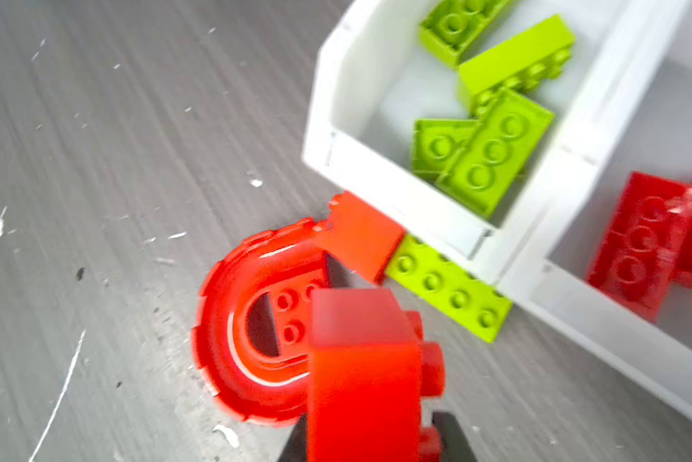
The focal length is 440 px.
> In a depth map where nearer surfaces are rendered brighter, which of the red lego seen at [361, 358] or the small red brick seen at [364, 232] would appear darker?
the small red brick
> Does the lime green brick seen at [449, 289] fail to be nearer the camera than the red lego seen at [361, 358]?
yes
